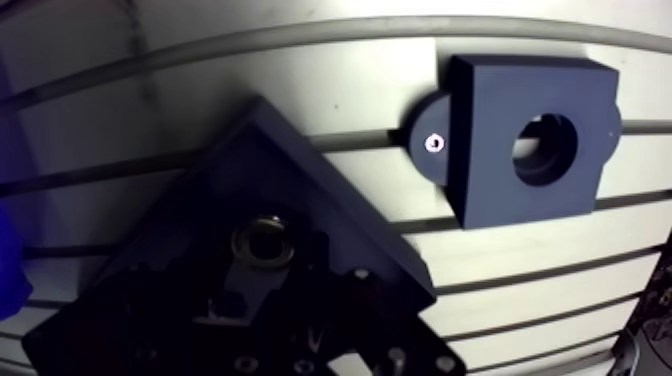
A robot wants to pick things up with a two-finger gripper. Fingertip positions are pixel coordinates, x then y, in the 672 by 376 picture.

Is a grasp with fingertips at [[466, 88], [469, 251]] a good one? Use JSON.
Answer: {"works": false, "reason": "finger_hits_object"}

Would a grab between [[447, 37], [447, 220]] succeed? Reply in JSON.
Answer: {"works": true}

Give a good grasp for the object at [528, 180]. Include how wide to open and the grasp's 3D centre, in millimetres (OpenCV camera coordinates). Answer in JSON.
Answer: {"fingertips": [[450, 215], [507, 36]], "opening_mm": 90, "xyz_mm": [66, -30, 161]}

